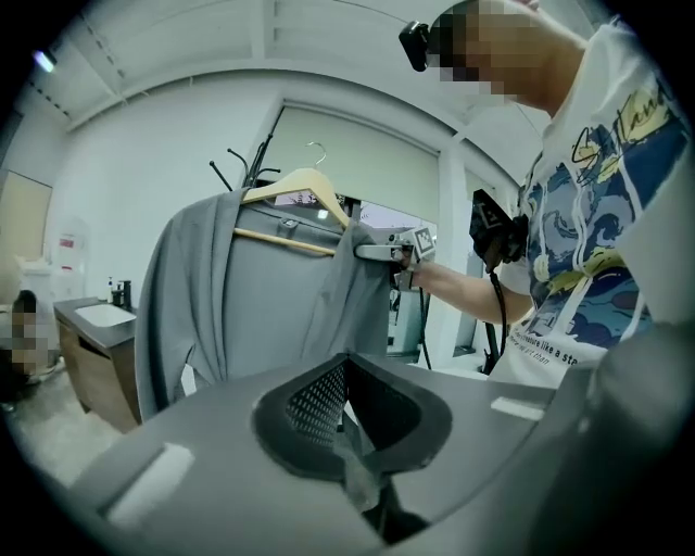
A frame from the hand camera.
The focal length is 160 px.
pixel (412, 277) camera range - 36.8 centimetres
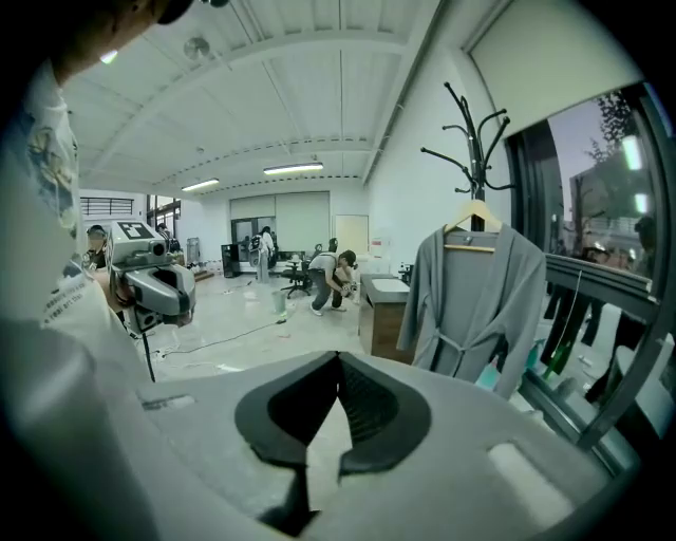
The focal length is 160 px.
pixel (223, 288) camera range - 328.6 centimetres
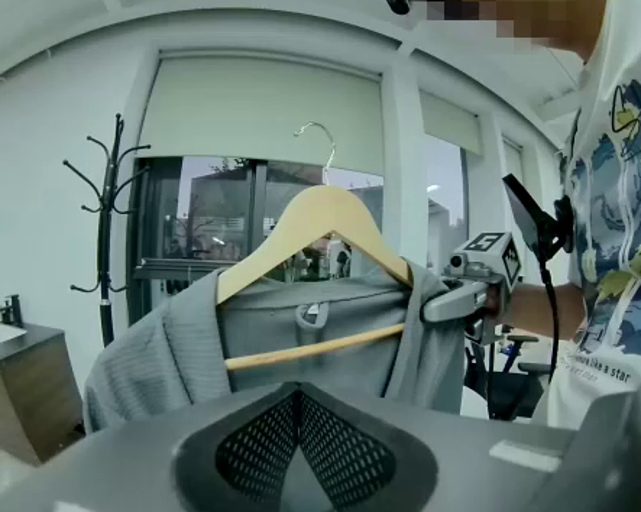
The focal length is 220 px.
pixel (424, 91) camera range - 131.8 centimetres
